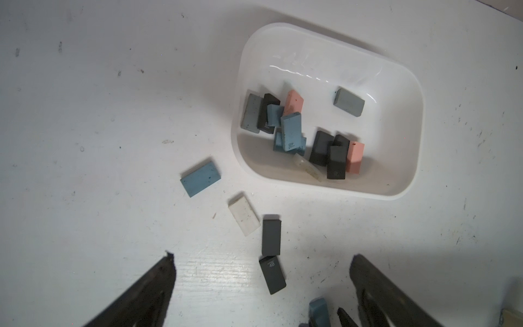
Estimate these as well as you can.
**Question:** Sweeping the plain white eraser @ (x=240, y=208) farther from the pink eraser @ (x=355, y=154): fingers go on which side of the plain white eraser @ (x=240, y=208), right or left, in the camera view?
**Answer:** Right

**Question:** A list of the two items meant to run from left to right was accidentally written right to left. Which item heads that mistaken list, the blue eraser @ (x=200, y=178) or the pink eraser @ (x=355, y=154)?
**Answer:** The pink eraser

